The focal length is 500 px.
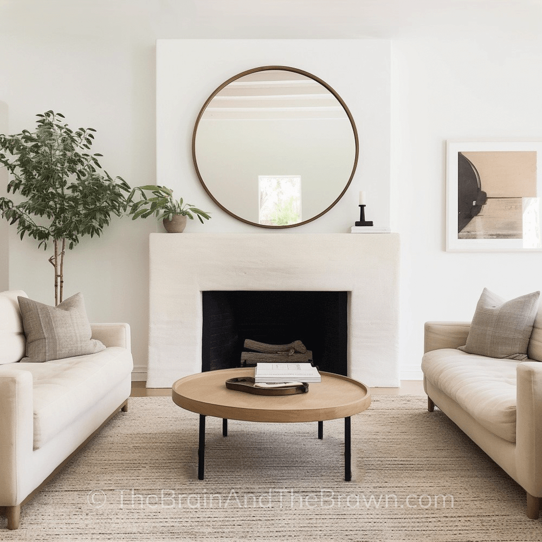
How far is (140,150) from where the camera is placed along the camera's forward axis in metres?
4.04

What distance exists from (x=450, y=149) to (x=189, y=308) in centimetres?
244

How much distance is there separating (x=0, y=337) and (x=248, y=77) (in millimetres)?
2583

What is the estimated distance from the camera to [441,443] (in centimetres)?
255

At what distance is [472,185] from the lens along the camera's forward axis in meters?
4.06

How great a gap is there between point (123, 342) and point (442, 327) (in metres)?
1.97

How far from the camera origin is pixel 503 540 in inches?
64.6

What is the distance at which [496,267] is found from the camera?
13.4 ft

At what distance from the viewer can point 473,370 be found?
2.46 meters

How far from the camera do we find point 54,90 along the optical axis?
4008 millimetres

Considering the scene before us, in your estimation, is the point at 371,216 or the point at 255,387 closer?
the point at 255,387

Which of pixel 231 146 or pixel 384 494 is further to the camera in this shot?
pixel 231 146

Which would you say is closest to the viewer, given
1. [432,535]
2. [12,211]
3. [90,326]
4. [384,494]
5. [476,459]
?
[432,535]

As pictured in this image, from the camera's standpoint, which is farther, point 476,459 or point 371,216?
point 371,216

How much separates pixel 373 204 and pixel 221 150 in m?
1.26

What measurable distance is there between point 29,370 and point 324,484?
1.49 metres

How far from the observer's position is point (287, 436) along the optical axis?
2.64 m

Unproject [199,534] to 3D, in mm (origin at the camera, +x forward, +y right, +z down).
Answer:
(1680, -241, 885)

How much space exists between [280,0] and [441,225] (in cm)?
216

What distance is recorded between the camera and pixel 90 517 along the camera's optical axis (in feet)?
5.89

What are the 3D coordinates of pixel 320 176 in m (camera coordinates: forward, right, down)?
(3.91, 0.39, -0.74)

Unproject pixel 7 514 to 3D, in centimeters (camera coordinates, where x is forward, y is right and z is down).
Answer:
(171, -91, 83)

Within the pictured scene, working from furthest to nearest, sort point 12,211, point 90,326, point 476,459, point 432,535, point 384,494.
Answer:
point 12,211, point 90,326, point 476,459, point 384,494, point 432,535
